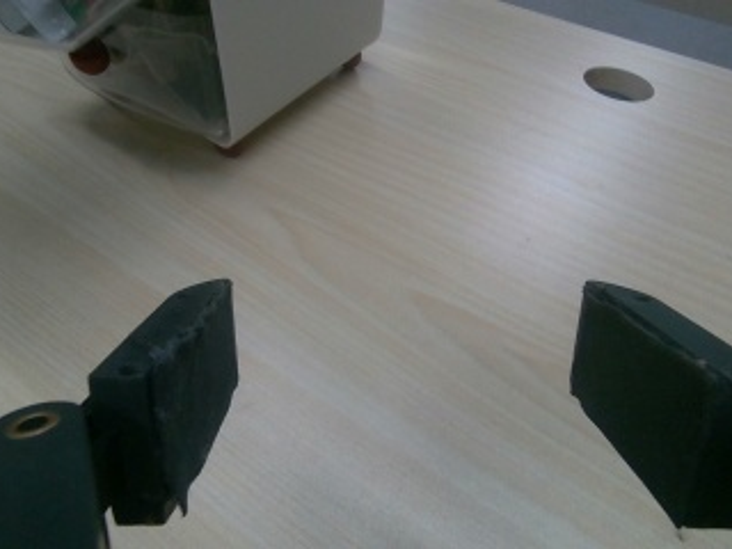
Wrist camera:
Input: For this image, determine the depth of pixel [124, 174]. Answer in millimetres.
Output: 260mm
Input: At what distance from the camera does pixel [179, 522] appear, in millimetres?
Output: 155mm
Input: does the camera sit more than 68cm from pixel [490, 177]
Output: Nope
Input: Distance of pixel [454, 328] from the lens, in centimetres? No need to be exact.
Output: 21cm
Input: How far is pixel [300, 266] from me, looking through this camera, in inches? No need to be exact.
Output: 9in
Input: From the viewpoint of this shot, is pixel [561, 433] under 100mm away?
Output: Nope
